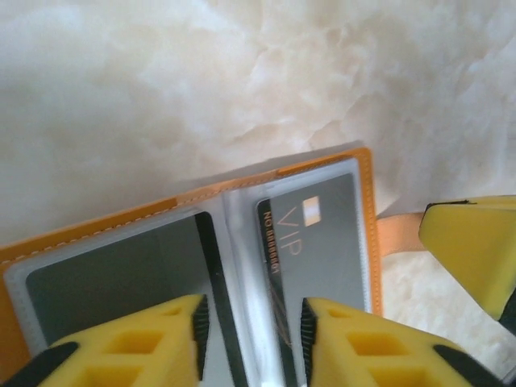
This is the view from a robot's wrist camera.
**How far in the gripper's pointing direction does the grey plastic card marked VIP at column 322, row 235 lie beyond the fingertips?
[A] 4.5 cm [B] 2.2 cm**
A

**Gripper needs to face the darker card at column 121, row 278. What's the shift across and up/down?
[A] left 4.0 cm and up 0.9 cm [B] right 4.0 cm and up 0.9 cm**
A

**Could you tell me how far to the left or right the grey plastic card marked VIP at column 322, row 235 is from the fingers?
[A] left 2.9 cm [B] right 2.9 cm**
B

